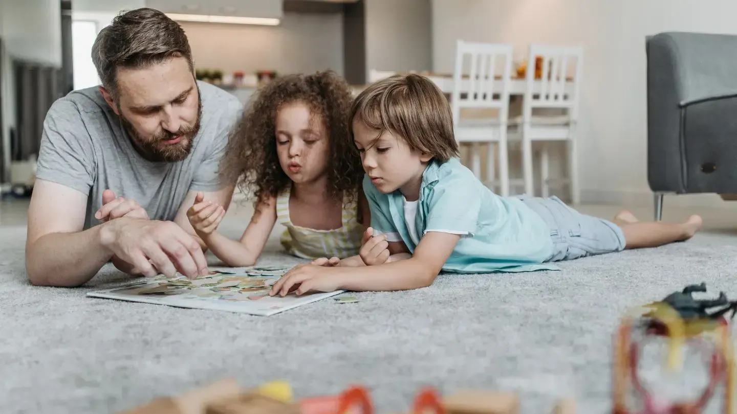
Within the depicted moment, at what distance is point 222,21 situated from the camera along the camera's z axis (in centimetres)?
639

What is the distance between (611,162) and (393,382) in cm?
385

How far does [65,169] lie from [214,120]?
39cm

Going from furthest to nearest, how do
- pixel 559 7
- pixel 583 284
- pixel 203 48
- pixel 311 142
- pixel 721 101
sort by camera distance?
pixel 203 48 > pixel 559 7 > pixel 721 101 > pixel 311 142 > pixel 583 284

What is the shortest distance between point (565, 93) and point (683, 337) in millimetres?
3829

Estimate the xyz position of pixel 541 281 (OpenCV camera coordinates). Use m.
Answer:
(0.35, 0.15, 1.31)

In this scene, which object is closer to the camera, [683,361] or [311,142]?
[683,361]

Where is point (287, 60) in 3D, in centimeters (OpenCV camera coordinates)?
(-83, -151, 671)

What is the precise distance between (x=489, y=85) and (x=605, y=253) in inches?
93.6

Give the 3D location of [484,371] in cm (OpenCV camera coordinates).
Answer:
(13, 18, 73)

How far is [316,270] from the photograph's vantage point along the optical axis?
3.77 ft

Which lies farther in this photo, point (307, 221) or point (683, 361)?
point (307, 221)

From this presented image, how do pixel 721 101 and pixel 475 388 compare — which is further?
pixel 721 101

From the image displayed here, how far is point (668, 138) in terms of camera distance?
2.23 metres

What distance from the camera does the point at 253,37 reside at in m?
6.60

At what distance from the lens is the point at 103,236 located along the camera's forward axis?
43.8 inches

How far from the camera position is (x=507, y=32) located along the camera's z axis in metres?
5.18

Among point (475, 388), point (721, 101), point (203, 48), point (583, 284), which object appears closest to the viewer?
point (475, 388)

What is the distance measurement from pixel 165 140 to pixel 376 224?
50 cm

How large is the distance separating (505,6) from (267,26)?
2.57 metres

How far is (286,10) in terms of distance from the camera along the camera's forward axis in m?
6.62

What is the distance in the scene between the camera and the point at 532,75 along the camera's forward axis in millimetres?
3996

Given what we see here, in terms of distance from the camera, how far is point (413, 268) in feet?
3.99
